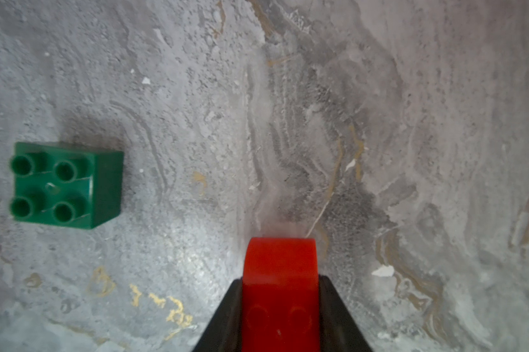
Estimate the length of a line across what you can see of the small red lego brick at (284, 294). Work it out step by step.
Actual size ≈ 2.8 cm
Edges: (242, 294), (318, 294)
Size in pixels = 318 - 242 = 76 px
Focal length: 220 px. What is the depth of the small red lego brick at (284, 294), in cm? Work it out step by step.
Distance from the camera = focal length × actual size / size in pixels = 220 × 2.8 / 76 = 8.1 cm
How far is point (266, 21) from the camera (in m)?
0.103
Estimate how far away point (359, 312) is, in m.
0.123
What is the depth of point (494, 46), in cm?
11.1
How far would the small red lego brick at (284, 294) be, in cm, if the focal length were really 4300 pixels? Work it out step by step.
Distance from the camera = focal length × actual size / size in pixels = 4300 × 2.8 / 76 = 158.4 cm
